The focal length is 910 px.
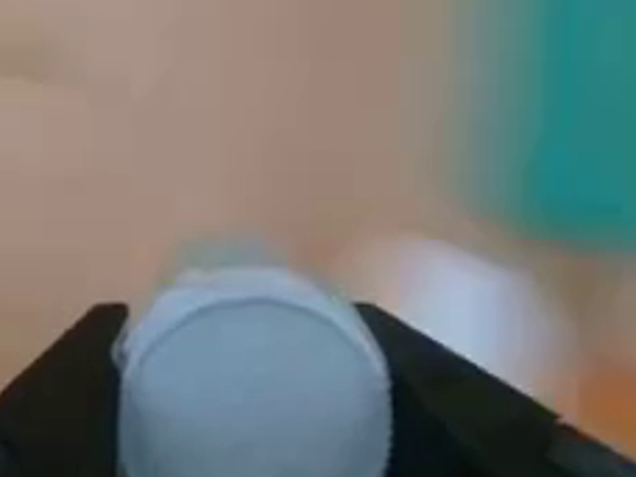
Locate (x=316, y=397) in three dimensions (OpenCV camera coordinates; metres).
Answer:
(-0.001, 0.015, 0.086)

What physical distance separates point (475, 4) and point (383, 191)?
0.073 metres

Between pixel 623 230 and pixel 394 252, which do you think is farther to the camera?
pixel 623 230

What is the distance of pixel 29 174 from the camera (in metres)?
0.237

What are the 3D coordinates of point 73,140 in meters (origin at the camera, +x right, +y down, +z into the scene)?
(-0.067, -0.027, 0.244)

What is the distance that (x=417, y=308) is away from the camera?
29.1 centimetres

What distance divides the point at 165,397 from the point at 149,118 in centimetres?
18.3

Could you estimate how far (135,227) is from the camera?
25.0 cm

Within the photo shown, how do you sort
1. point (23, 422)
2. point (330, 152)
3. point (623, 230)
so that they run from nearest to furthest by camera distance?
point (23, 422) < point (330, 152) < point (623, 230)

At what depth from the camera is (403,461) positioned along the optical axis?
0.255ft

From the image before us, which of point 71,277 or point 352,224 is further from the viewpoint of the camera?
point 352,224

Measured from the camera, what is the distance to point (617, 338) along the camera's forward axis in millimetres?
327

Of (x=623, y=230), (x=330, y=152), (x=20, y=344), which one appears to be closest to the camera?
(x=20, y=344)

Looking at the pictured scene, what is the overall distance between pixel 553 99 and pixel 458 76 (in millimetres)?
37

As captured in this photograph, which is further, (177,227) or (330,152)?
(330,152)

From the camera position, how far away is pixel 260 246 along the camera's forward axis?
0.268 meters

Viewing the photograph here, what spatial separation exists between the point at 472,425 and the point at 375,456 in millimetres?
11

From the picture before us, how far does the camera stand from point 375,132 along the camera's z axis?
0.289 m

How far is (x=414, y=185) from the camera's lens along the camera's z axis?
0.295m

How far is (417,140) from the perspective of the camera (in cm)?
29.6

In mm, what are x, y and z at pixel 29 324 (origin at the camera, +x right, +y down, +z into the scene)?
(-77, 23, 234)

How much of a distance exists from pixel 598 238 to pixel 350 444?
10.04 inches
